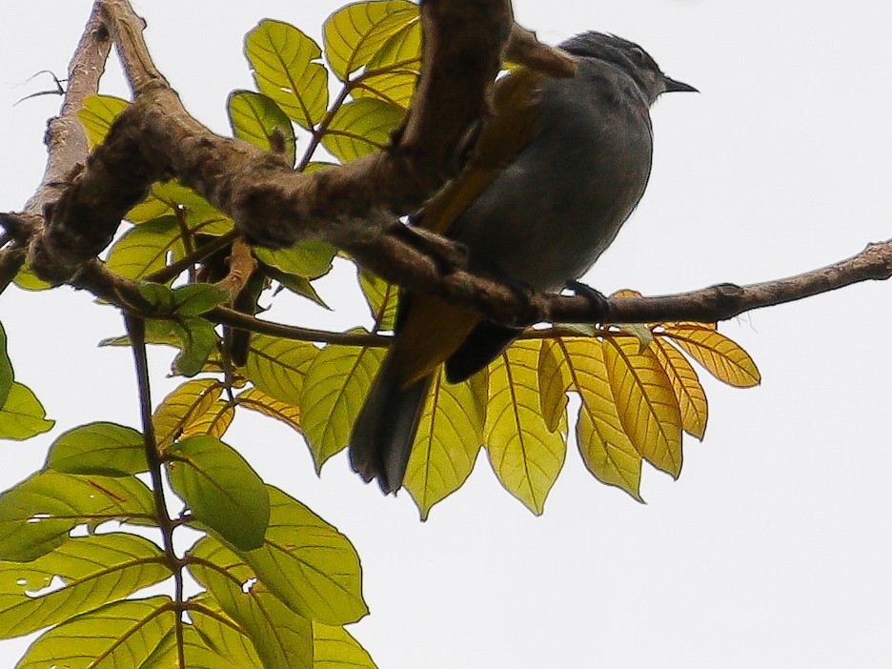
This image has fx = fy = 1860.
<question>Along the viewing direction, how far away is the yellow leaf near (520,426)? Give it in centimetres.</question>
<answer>Approximately 55.6 centimetres.</answer>
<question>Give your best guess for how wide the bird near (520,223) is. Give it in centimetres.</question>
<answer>About 5.6 centimetres across.</answer>
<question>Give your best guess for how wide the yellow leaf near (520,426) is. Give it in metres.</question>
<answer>It measures about 0.023 metres.</answer>
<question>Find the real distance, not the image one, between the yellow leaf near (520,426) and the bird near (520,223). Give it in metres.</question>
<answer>Approximately 0.105 metres.</answer>
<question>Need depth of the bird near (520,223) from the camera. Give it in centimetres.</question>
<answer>Close to 64.1 centimetres.</answer>
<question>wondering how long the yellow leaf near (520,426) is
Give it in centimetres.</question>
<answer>Best guess, 5.0 centimetres.</answer>
